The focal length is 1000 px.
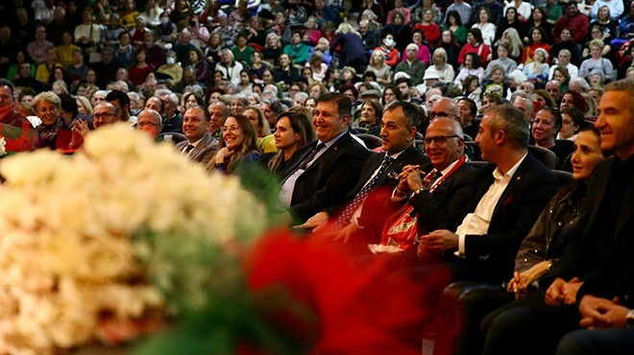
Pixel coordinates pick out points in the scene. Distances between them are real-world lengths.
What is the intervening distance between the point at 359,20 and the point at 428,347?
1430 centimetres

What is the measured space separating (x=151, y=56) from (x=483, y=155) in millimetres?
12795

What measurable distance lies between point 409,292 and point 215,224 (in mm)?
439

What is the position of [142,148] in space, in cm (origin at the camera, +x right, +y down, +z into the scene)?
(-23, -4, 134)

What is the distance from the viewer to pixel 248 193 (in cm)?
142

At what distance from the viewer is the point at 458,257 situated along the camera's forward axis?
174 inches

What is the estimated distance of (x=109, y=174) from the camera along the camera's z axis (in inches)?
50.9

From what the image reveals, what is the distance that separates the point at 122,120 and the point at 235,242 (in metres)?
8.07

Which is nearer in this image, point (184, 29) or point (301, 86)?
point (301, 86)

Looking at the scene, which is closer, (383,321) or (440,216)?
(383,321)

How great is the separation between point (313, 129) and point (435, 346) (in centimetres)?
280

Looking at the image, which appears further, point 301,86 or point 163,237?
point 301,86

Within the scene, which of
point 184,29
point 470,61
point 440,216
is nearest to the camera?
point 440,216

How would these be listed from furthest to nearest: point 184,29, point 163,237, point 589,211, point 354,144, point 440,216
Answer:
point 184,29 > point 354,144 > point 440,216 > point 589,211 > point 163,237

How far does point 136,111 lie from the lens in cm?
1198

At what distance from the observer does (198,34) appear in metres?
17.7

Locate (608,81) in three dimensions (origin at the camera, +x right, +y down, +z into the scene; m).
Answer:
(3.77, -1.25, 12.88)

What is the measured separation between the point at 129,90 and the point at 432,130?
403 inches

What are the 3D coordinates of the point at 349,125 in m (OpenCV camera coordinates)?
(0.20, -0.33, 6.33)

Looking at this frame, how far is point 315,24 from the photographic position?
1783 cm

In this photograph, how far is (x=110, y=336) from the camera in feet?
4.18

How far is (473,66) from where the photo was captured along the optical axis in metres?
14.3

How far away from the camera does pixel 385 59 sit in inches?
631
